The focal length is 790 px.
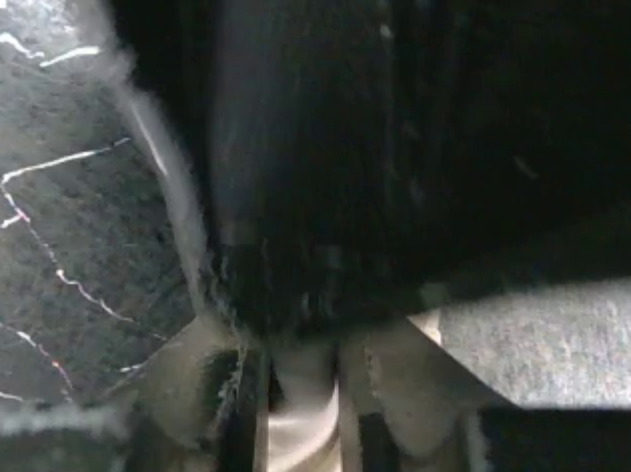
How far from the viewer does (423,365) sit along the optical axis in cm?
9.0

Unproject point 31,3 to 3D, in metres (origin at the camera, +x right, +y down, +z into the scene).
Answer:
(-0.048, -0.039, 0.129)

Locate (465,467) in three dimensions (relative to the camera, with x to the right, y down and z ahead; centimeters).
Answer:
(0.8, 1.2, 4.3)

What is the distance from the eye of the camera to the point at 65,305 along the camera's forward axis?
15.1cm

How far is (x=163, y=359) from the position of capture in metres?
0.093

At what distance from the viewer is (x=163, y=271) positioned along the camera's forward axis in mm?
152

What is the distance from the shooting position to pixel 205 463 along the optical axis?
0.065m

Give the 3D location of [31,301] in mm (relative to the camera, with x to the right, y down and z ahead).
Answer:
(-54, 12, 150)

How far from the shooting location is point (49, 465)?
1.55 inches

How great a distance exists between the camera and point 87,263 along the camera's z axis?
149mm

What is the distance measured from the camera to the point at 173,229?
14.9 centimetres

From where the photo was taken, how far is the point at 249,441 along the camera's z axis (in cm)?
9.8
